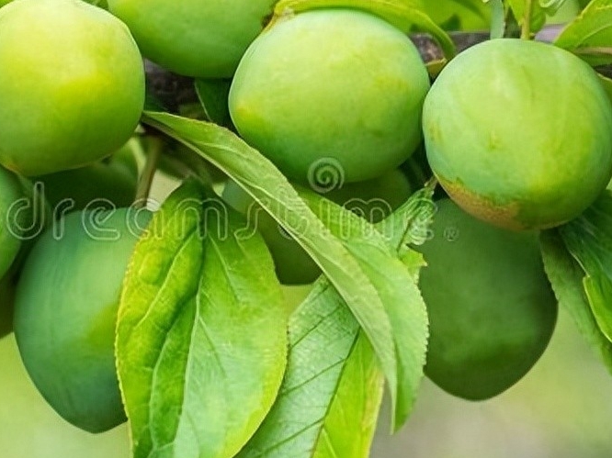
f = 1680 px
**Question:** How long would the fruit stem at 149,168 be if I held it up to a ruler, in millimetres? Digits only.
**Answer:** 15

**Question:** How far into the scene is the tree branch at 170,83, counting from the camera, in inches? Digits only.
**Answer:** 13.7

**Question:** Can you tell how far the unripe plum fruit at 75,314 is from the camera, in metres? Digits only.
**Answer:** 0.316

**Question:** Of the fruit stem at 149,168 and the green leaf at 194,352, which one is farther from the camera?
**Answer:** fruit stem

